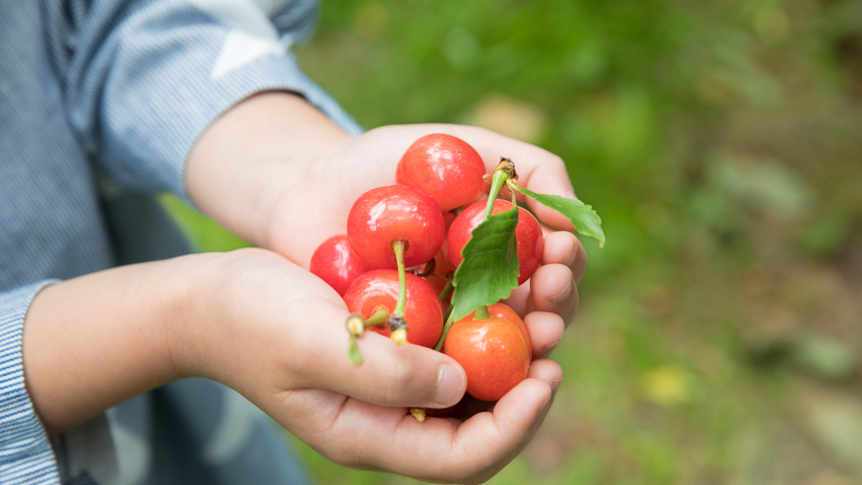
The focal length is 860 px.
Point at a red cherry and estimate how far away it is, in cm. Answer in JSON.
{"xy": [387, 298], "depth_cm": 19.5}
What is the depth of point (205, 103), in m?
0.255
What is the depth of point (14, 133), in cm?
23.5
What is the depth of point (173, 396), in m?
0.283
